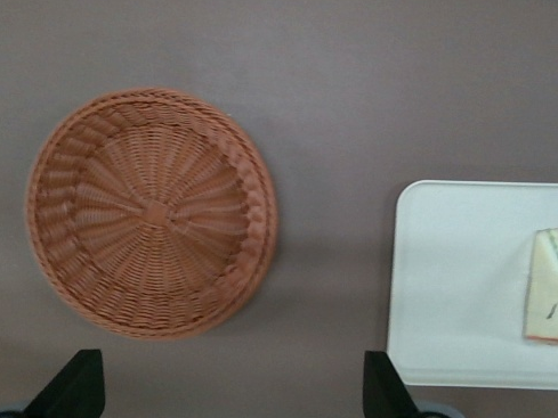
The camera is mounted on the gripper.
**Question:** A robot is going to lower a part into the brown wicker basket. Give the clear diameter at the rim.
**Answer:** 10.8 inches.

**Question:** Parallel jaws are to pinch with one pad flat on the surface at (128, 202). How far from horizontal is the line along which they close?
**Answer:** 86 degrees.

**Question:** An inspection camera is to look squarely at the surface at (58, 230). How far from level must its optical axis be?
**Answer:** 32 degrees.

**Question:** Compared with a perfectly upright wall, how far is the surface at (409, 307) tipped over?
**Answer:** 89 degrees.

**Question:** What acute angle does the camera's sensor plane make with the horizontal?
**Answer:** 7 degrees.

